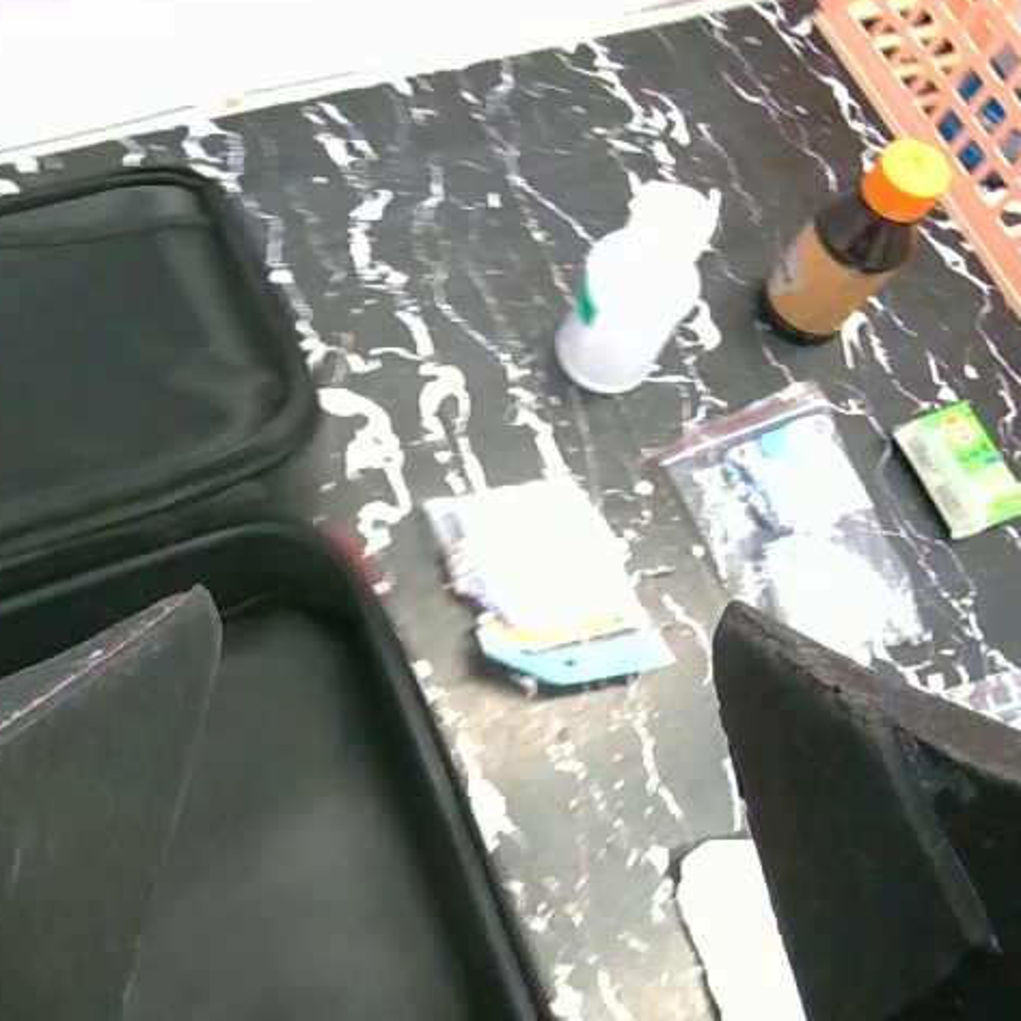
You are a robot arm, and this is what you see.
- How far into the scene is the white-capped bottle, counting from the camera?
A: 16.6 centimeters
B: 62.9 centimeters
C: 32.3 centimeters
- C: 32.3 centimeters
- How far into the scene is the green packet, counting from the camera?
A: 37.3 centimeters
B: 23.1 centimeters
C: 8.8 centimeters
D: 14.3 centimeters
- A: 37.3 centimeters
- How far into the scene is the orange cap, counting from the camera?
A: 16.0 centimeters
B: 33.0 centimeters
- B: 33.0 centimeters
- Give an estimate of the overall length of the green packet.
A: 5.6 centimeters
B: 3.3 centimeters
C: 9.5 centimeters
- A: 5.6 centimeters
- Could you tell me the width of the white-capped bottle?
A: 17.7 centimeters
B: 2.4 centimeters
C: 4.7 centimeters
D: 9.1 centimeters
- C: 4.7 centimeters
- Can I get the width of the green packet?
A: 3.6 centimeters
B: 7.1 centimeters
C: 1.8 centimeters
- A: 3.6 centimeters
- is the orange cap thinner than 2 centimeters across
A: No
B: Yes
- A: No
